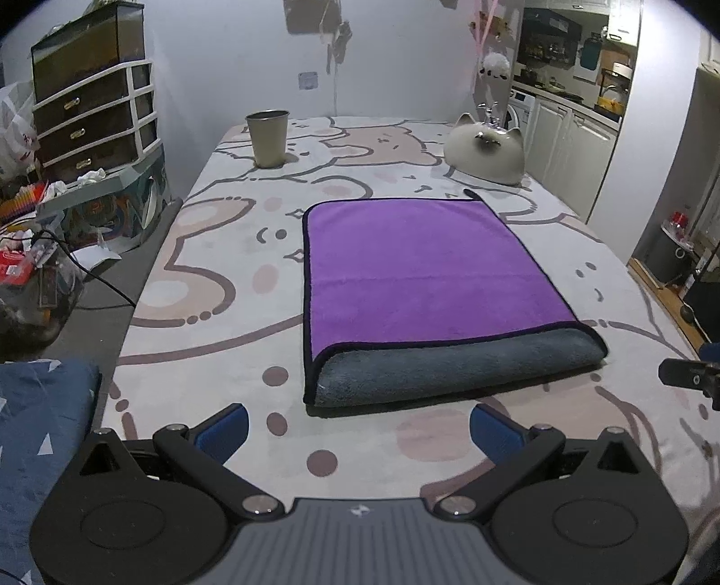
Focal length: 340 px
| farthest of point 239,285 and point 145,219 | Point 145,219 |
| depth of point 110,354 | 51.7 cm |
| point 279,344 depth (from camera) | 29.2 cm |
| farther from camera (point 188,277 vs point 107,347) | Point 107,347 |
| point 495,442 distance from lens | 11.7 cm |
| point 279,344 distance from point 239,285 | 9.7 cm |
